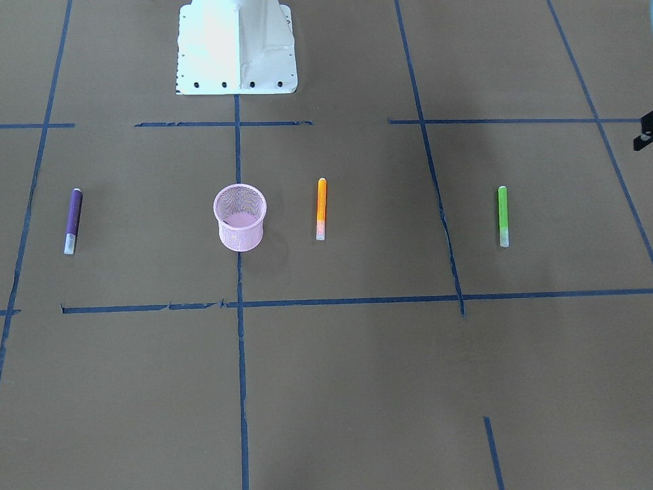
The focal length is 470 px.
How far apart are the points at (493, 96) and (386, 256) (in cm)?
48.9
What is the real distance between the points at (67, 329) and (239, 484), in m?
0.39
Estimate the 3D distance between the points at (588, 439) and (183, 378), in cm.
67.0
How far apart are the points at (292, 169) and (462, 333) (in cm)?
44.8
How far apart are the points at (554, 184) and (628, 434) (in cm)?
48.0
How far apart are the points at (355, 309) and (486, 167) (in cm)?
42.6
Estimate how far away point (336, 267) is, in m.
0.88
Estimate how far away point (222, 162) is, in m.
0.96
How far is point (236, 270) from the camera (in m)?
0.86
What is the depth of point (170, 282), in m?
0.84
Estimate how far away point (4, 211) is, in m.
0.89
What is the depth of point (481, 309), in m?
0.85
